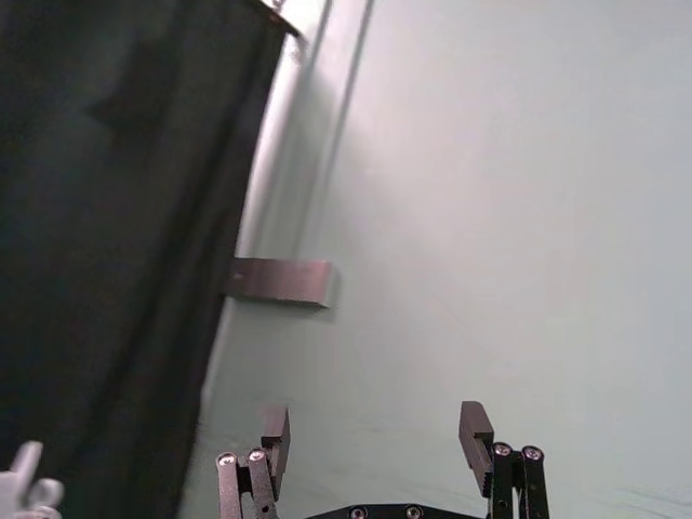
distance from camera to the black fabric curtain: 0.830 meters
